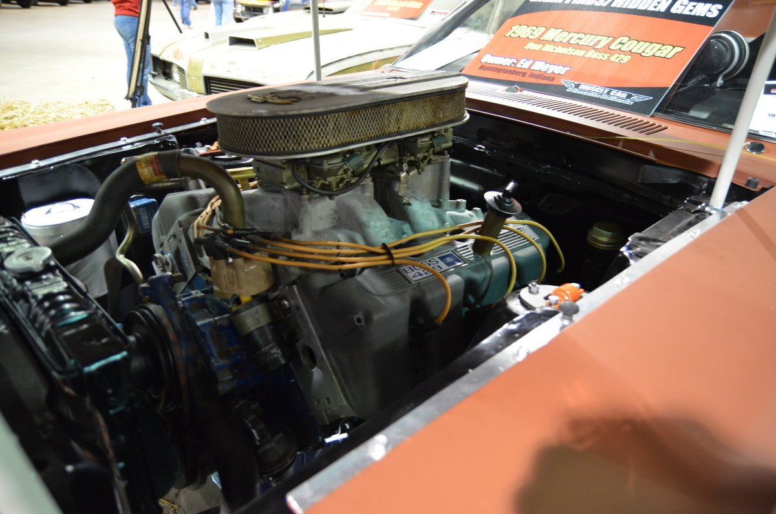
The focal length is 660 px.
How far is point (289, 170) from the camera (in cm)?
106.5
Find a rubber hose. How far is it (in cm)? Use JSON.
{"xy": [132, 184], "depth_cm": 102.5}
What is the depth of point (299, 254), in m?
1.036
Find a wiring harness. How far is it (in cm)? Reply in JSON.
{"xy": [367, 252], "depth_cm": 109.0}
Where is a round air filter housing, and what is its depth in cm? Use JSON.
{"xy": [337, 113], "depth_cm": 101.8}
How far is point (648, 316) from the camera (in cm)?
81.3
